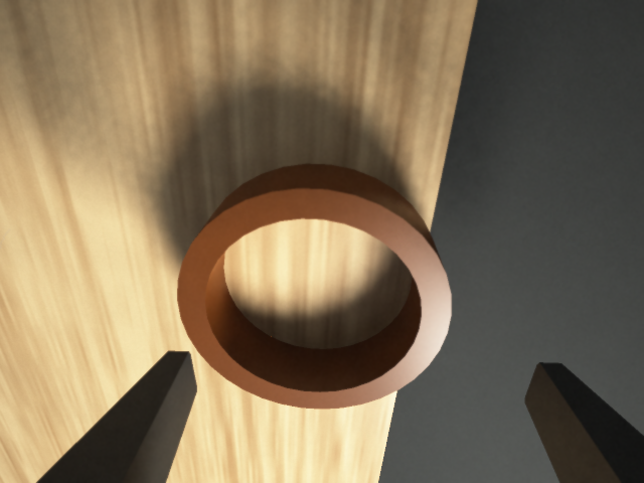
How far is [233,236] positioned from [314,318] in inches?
2.42

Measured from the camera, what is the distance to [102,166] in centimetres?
14.5

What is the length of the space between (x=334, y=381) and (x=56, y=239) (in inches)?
4.95

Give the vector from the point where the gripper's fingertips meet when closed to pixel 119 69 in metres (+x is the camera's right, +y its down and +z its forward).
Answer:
(-0.077, -0.097, 0.003)

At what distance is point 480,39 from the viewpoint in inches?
4.73

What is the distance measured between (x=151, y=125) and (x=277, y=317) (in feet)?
0.29

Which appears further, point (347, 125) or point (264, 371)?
point (264, 371)

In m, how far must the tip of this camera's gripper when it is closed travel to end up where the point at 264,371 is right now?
0.05

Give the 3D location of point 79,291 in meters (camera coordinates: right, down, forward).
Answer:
(-0.105, 0.022, 0.173)

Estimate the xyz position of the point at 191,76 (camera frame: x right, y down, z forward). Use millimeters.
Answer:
(-42, -53, 128)

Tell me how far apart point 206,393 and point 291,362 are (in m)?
0.06

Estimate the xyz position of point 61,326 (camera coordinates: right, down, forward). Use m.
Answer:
(-0.119, 0.039, 0.184)

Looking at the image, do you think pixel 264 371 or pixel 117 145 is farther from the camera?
pixel 264 371

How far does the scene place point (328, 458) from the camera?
0.714 ft

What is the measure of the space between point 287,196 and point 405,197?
0.05 metres

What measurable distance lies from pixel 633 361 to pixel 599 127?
11.1 centimetres

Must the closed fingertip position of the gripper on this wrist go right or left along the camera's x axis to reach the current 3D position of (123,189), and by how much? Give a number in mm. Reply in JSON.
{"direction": "left", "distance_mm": 86}

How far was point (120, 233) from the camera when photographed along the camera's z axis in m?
0.16

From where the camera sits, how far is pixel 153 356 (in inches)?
7.45

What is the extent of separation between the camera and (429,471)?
0.22m

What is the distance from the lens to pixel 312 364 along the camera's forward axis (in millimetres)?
172

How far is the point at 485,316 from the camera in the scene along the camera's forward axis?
0.17 metres

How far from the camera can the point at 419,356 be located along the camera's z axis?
5.78 inches
